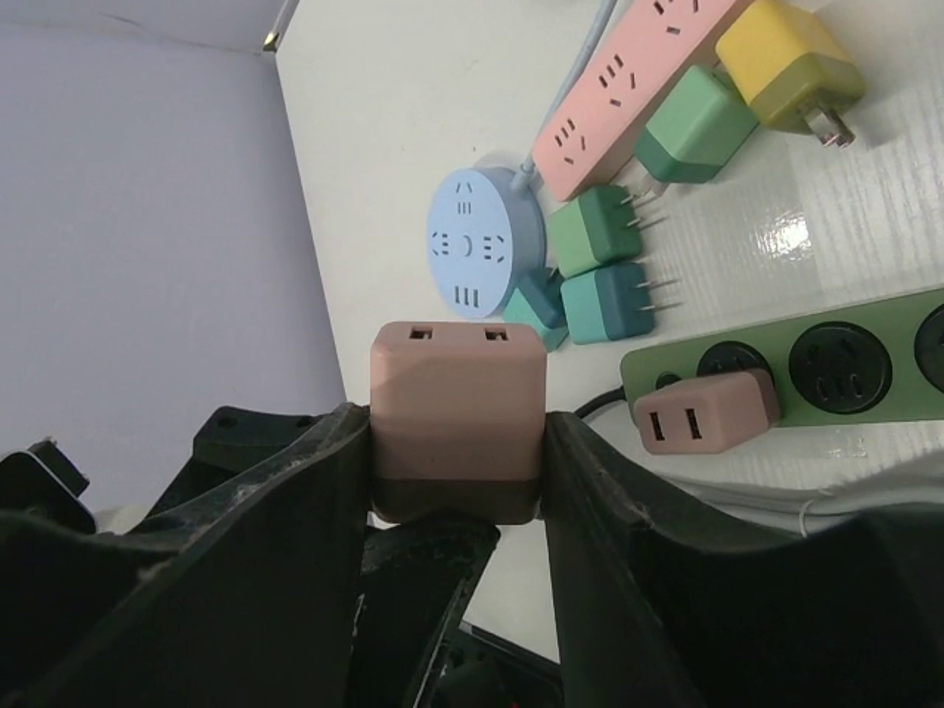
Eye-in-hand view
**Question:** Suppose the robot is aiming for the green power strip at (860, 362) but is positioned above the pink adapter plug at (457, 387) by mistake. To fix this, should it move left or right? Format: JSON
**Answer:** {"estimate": "right"}

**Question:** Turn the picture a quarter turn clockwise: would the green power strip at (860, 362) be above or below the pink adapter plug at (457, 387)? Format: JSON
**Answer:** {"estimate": "below"}

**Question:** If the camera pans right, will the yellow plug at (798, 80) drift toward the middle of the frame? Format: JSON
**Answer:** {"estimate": "yes"}

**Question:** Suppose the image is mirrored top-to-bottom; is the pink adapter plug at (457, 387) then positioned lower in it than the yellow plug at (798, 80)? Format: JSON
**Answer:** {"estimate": "no"}

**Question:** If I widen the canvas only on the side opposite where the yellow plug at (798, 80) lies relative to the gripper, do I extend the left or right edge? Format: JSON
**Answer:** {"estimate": "left"}

